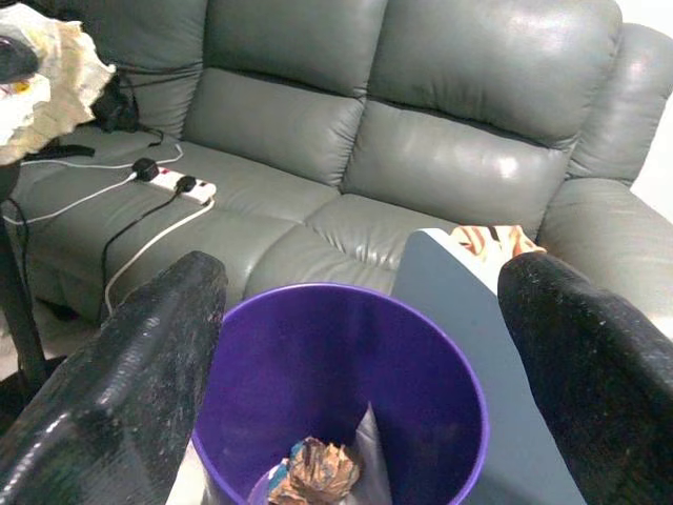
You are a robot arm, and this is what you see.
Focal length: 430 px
In three-dimensional space, how far apart are the spot at pixel (35, 102) and the spot at pixel (372, 123)? Report lengths in centimetres.
95.8
Estimate how far from the lens the spot at pixel (406, 41) is. Report lengths in centimetres.
103.7
What depth would a depth sensor at the camera report for the spot at pixel (372, 123)? Report lengths in centimetres.
112.4
Tell me which of the spot at pixel (598, 362) and the spot at pixel (189, 194) is more distant from the lens.
spot at pixel (189, 194)
